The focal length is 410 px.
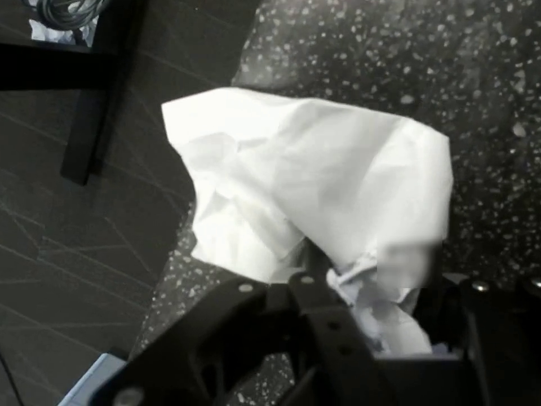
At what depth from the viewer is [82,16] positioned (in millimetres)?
879

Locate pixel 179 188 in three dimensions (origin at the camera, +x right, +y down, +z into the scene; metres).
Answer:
(-0.248, -0.039, 1.128)

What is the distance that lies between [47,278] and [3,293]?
183 millimetres

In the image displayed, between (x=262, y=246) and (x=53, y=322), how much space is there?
1430 mm

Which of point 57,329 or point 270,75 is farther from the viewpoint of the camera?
point 57,329

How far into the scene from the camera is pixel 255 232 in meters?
0.148

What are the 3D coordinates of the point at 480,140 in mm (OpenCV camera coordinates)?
(75, -22, 148)

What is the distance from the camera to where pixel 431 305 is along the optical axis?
13.0 cm

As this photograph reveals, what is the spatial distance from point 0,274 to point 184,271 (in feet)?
4.627

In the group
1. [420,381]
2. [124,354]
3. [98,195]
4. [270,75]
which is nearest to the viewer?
[420,381]

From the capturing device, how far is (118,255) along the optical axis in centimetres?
122.6

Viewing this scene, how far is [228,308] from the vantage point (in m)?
0.110

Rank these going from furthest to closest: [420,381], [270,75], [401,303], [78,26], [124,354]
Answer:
[124,354], [78,26], [270,75], [401,303], [420,381]

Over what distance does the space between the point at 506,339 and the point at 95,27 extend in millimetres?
1093

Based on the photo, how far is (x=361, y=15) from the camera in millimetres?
142

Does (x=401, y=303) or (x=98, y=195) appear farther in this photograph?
(x=98, y=195)

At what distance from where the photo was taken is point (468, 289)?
0.376 feet

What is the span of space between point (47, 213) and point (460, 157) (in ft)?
4.240

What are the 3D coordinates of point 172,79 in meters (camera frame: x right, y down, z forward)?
(-0.246, -0.311, 1.045)

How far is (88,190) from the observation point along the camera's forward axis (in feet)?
3.859

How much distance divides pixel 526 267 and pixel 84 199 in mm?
1207

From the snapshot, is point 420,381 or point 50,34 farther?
point 50,34

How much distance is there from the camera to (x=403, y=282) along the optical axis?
13.0 cm
